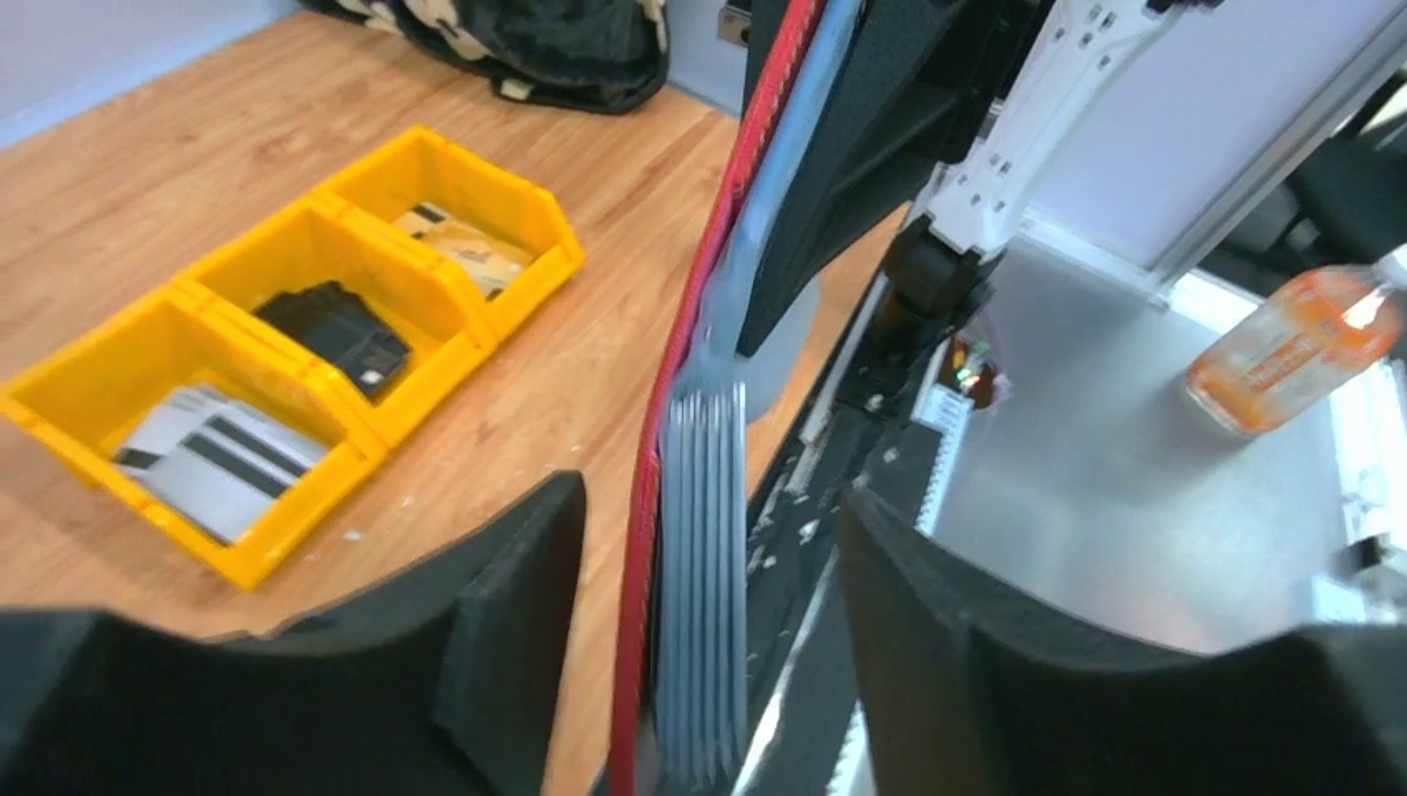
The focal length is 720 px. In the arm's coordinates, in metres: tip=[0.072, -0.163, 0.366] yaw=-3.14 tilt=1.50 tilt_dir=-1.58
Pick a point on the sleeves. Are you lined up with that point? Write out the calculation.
Sleeves: at (705, 548)
Going straight down, the gripper lands at: (712, 494)
Offset right in the picture ≈ -0.002 m
Offset up in the picture ≈ -0.016 m
Picture right, in the arm's axes = (cos(yaw), sin(yaw)) = (cos(-3.14), sin(-3.14)) = (-1.000, -0.002)
Picture up, in the arm's axes = (-sin(yaw), cos(yaw)) = (0.002, -1.000)
Move = offset right × picture right + offset up × picture up = -0.002 × (-1.000, -0.002) + (-0.016) × (0.002, -1.000) = (0.002, 0.016) m
Goal = tip + move = (0.072, -0.163) + (0.002, 0.016) = (0.074, -0.147) m
Distance to move = √(0.002² + 0.016²) = 0.016 m
Lined up (within 0.02 m)? 0.016 < 0.02, so yes
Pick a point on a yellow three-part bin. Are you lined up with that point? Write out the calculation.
Yellow three-part bin: at (307, 506)
Going straight down, the gripper lands at: (712, 494)
Offset right in the picture ≈ -0.208 m
Offset up in the picture ≈ 0.134 m
Picture right, in the arm's axes = (cos(yaw), sin(yaw)) = (cos(-3.14), sin(-3.14)) = (-1.000, -0.002)
Picture up, in the arm's axes = (-sin(yaw), cos(yaw)) = (0.002, -1.000)
Move = offset right × picture right + offset up × picture up = -0.208 × (-1.000, -0.002) + 0.134 × (0.002, -1.000) = (0.208, -0.134) m
Goal = tip + move = (0.072, -0.163) + (0.208, -0.134) = (0.280, -0.297) m
Distance to move = √(0.208² + (-0.134)²) = 0.247 m
Lined up (within 0.02 m)? 0.247 ≥ 0.02, so no
